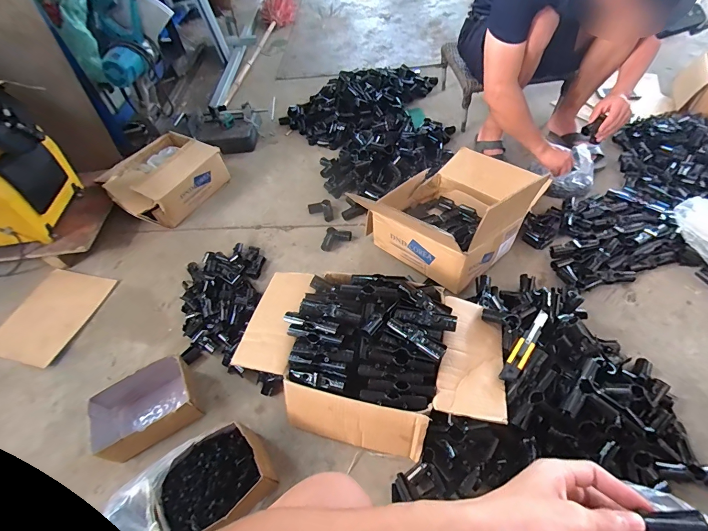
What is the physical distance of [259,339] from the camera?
2.650 feet

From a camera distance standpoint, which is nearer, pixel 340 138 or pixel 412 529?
pixel 412 529

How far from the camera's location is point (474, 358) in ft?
2.426

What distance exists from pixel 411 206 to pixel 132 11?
1.194 meters

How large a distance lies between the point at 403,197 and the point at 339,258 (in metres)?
0.279

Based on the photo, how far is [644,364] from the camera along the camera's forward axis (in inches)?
31.61

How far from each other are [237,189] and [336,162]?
0.401 m

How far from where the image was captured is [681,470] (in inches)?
26.63

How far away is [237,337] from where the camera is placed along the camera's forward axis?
93.5 centimetres

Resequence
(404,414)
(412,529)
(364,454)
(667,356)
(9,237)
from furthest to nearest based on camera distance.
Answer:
1. (9,237)
2. (667,356)
3. (364,454)
4. (404,414)
5. (412,529)

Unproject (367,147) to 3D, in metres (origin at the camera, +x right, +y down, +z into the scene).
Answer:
(0.049, -0.424, 1.262)

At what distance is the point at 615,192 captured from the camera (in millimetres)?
1167

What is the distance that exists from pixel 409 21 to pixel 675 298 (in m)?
2.232

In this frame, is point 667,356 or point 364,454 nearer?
point 364,454

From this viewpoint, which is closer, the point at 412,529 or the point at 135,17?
the point at 412,529

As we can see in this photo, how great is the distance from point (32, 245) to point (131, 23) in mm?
855

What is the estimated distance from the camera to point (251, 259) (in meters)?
1.108

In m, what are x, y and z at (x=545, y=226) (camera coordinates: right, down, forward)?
(0.596, -0.120, 1.094)

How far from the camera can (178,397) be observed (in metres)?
0.868

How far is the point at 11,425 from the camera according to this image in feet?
2.975

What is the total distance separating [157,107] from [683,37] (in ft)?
8.728

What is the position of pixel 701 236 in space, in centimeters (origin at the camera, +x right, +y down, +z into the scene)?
(94.5, -7.9, 95.6)

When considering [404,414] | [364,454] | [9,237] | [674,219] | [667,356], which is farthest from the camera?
[9,237]
